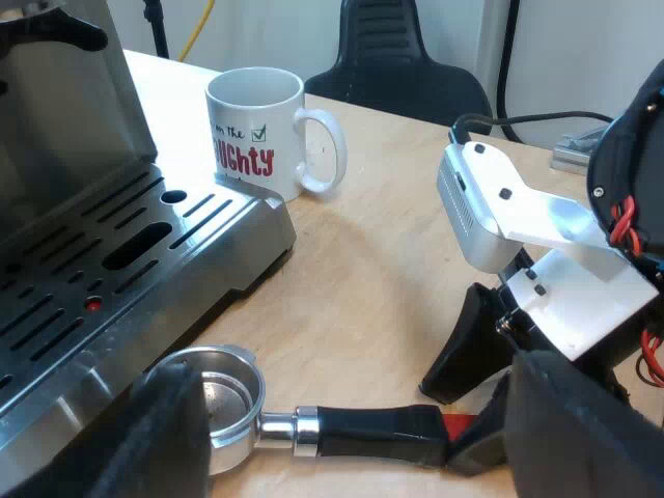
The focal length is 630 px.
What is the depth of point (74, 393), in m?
0.330
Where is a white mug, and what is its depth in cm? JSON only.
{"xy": [265, 129], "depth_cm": 50.2}
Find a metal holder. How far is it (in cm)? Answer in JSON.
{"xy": [223, 398], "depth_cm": 33.1}
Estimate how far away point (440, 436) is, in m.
0.339
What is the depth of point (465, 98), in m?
1.124
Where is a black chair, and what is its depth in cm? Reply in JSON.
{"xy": [389, 52], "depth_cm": 119.3}
